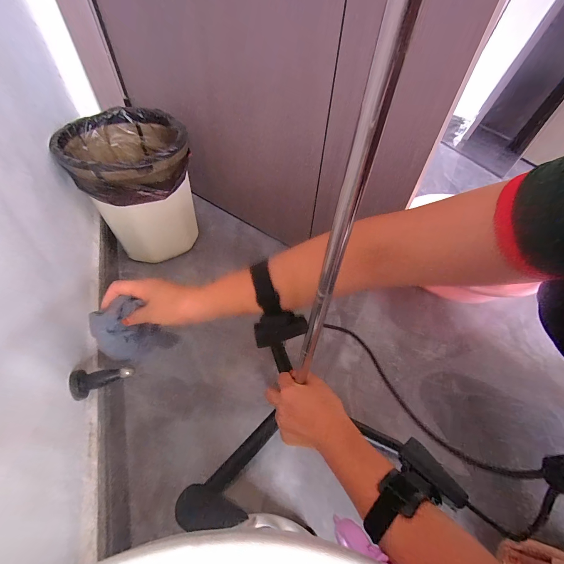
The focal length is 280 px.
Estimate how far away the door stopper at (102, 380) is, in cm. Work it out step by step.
Edges: (72, 397), (131, 368)
Physical span ≈ 9.7 cm
Span in pixels = sqrt((131 - 72)^2 + (397 - 368)^2) = 66 px
Depth = focal length * physical span / span in pixels = 280 * 9.7 / 66 = 41.2 cm
